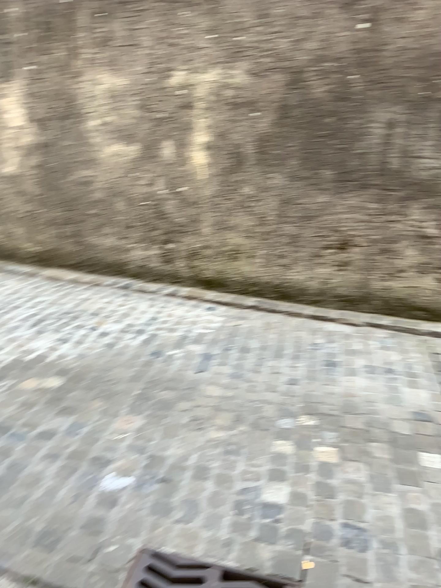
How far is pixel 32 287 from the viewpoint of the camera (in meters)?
3.87

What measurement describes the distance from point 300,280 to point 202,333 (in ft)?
2.83

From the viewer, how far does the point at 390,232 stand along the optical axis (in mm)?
3211

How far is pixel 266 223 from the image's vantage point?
350 cm

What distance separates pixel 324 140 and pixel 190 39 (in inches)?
46.1

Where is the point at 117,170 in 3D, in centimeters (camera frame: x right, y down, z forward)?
(-81, -95, 382)

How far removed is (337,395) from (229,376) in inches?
22.4

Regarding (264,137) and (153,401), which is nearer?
(153,401)

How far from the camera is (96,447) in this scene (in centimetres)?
206

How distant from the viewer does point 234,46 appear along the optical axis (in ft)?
10.8

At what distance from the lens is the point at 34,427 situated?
2.19 m

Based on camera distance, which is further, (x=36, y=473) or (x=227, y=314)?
(x=227, y=314)

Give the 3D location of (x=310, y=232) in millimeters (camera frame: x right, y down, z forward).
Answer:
(617, -419, 3402)

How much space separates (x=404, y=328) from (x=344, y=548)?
1885 mm

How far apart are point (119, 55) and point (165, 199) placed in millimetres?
1094

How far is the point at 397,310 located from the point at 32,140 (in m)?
3.16

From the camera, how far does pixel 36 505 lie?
1.77m

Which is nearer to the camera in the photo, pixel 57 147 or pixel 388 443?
pixel 388 443

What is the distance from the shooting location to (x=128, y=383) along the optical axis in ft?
8.36

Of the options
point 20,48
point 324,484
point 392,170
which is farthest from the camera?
point 20,48

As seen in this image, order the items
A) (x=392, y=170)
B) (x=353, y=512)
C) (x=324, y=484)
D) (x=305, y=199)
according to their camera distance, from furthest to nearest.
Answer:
(x=305, y=199) > (x=392, y=170) > (x=324, y=484) > (x=353, y=512)

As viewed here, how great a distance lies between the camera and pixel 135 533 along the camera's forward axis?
1.66 m

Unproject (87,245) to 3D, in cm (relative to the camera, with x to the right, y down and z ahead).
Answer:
(-112, -39, 409)
